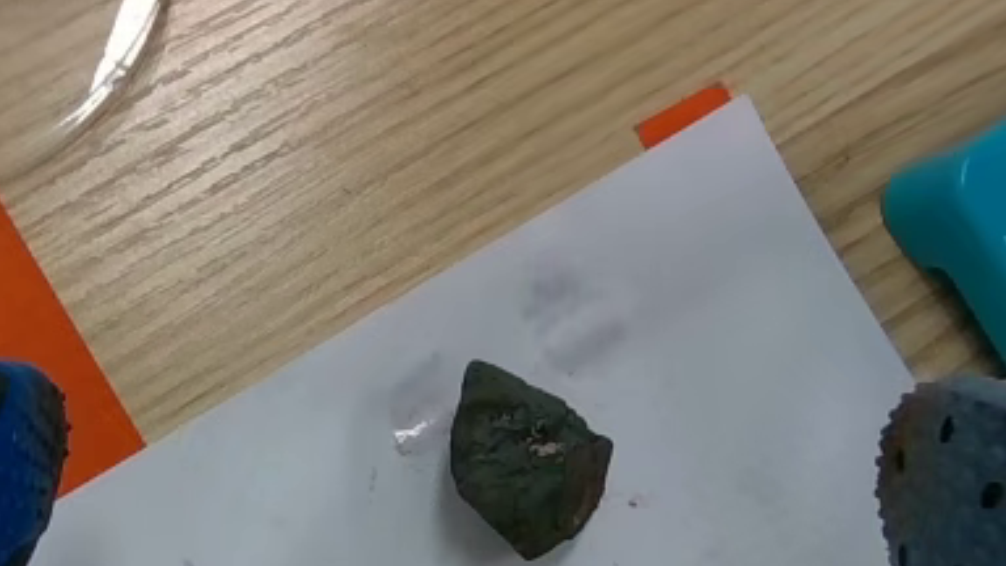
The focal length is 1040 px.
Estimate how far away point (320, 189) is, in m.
0.163
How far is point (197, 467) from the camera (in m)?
0.152
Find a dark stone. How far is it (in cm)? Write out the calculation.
Location: (530, 462)
Edge pixels: (458, 406), (587, 517)
Size in the image = √((587 - 458)² + (517 - 406)²) = 170 px
True size ≈ 2.5 cm
Depth = focal length × true size / size in the image = 1040 × 2.5 / 170 = 15.3 cm
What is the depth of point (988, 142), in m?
0.166
